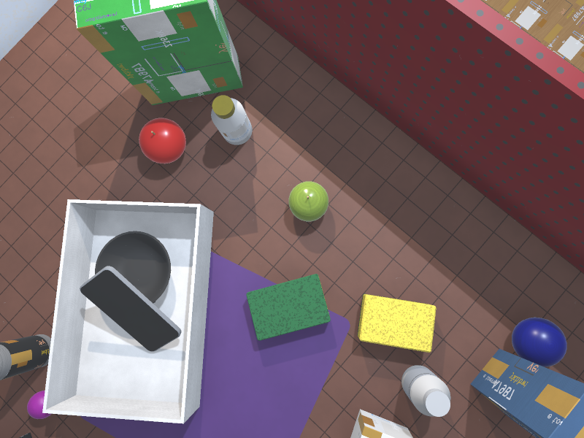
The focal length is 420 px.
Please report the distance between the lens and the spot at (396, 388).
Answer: 624 mm
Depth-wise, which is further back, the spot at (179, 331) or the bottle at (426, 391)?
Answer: the spot at (179, 331)
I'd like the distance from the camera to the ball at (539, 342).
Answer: 559 mm
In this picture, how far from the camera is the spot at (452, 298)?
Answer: 636 mm
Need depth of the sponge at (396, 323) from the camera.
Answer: 598 mm
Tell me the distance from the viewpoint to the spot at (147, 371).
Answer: 650 mm
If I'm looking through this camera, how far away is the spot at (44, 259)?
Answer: 690 mm
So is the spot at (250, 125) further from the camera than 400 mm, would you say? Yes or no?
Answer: yes
